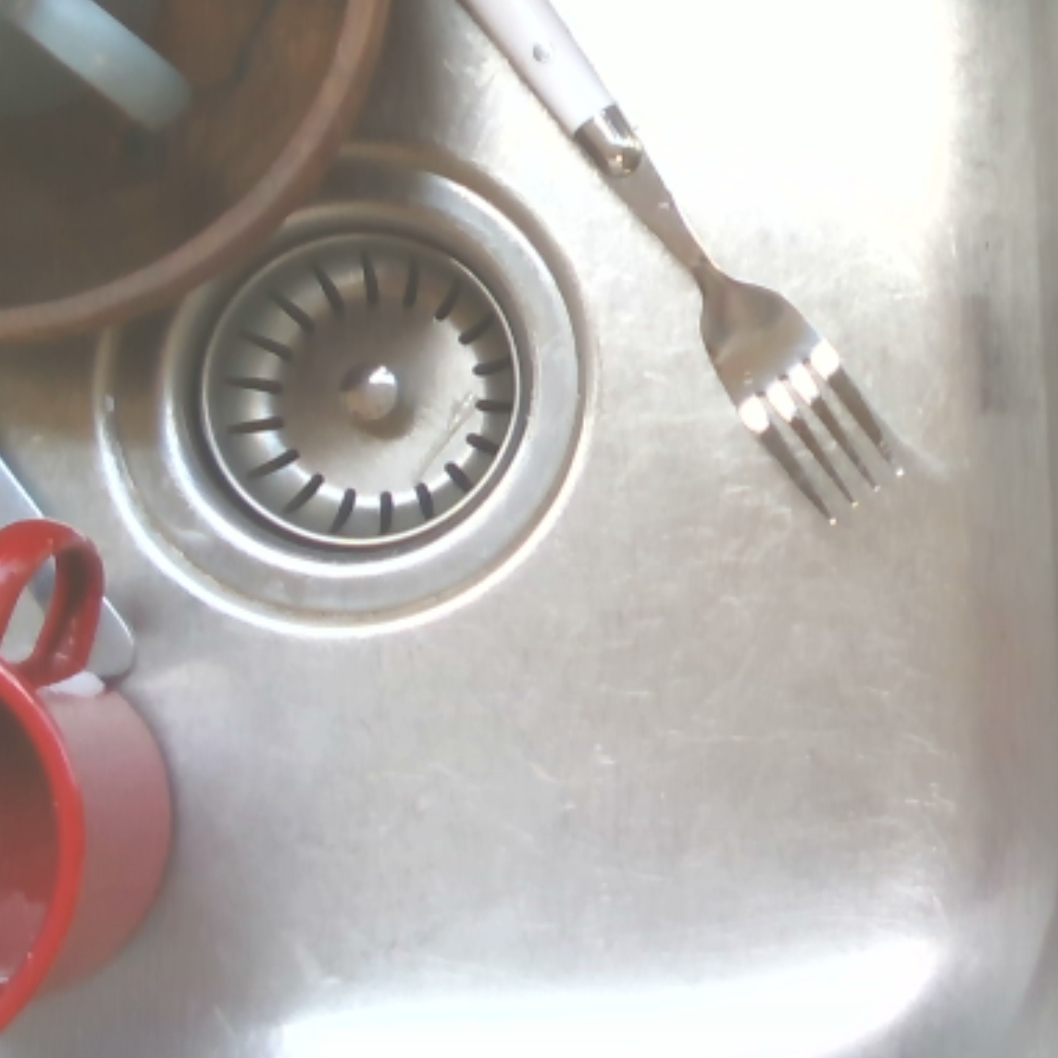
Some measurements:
The breadth of the drain strainer at <362, 376> is about 7.8 cm.
The range from the camera to the drain strainer at <362, 376> is 42.8 cm.
From the viewpoint of this photo, the brown bowl is 39.9 cm away.
The z-distance from the camera to the fork is 41.4 cm.
